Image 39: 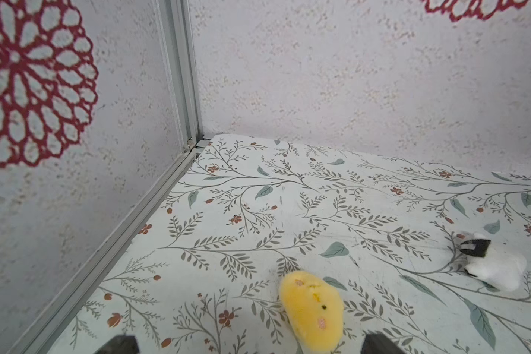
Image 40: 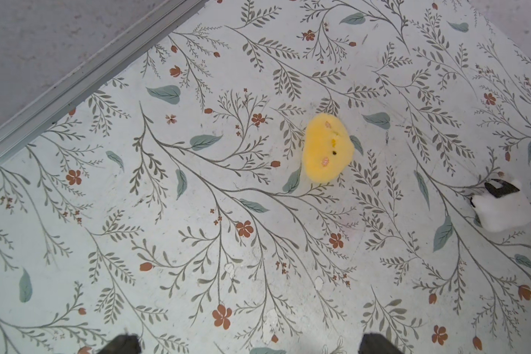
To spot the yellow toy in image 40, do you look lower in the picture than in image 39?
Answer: no
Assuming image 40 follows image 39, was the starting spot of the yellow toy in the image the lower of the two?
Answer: yes
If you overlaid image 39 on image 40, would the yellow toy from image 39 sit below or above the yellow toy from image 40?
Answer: below
